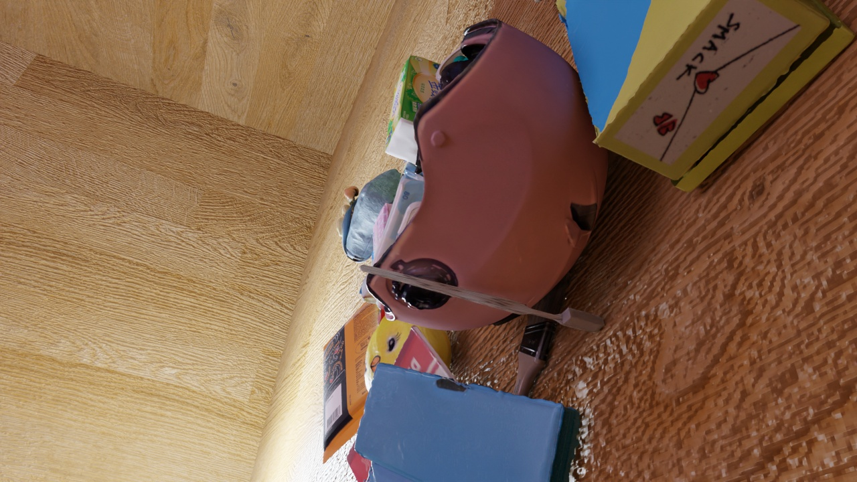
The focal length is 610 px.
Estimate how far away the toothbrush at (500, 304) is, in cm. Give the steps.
Opposite edges: (360, 265), (602, 325)
Actual size across the view ≈ 16.6 cm
Size in pixels = √((602 - 360)² + (325 - 265)²) = 249 px
Depth = focal length × actual size / size in pixels = 610 × 16.6 / 249 = 40.7 cm
